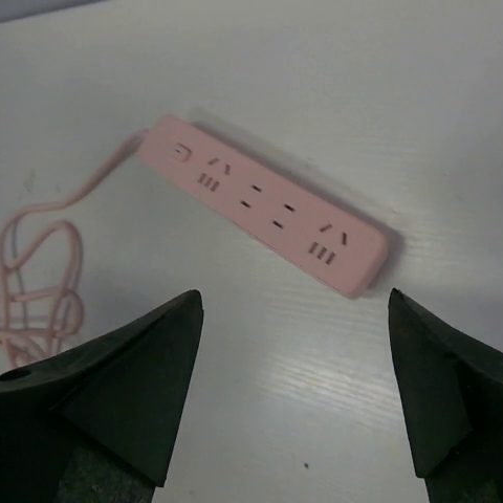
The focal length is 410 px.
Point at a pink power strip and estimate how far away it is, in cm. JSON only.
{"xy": [314, 235], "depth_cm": 25.4}
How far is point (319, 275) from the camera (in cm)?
25.0
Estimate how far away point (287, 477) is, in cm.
29.3
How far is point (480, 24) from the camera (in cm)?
23.3
